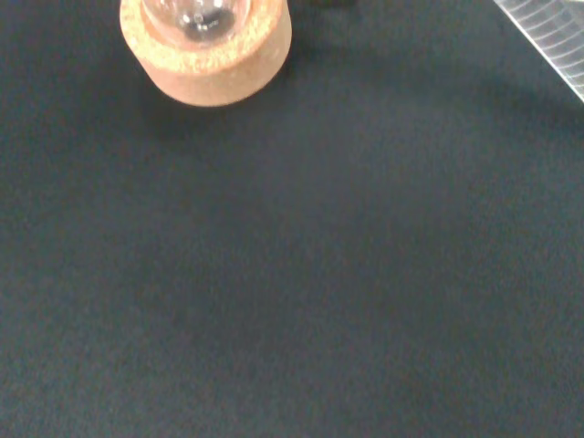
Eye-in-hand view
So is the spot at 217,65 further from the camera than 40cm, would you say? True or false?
false
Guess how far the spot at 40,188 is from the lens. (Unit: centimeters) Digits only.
27.6
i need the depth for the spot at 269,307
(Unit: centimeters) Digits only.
24.5
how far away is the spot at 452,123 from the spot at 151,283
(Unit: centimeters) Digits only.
15.7
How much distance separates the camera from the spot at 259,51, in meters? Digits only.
0.257
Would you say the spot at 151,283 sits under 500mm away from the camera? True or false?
true
